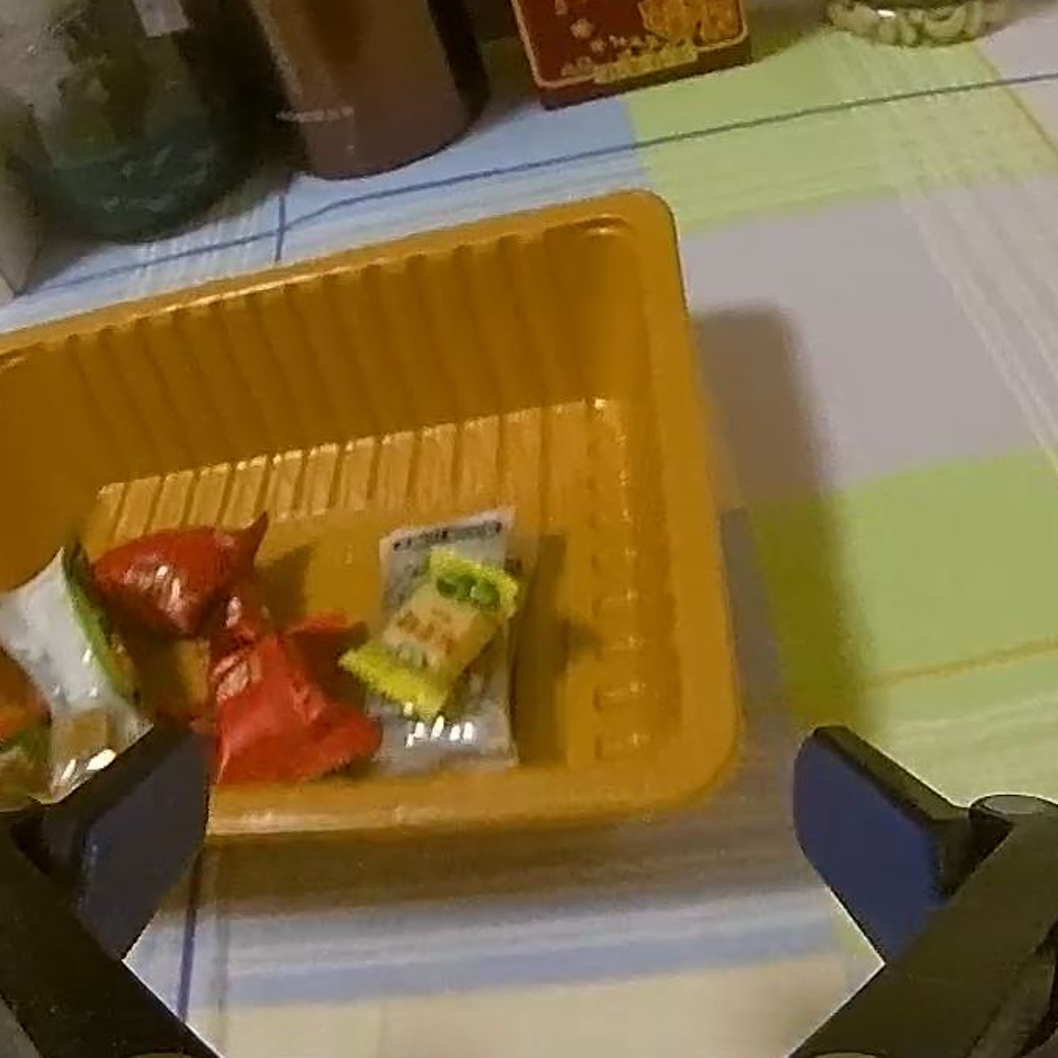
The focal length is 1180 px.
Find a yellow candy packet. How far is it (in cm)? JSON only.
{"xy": [413, 663], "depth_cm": 31.0}
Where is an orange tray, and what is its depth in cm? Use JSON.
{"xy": [518, 359], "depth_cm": 39.8}
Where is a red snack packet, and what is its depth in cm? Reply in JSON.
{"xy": [160, 579], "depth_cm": 35.7}
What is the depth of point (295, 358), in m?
0.41
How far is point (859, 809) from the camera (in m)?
0.11
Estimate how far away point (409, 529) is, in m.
0.36
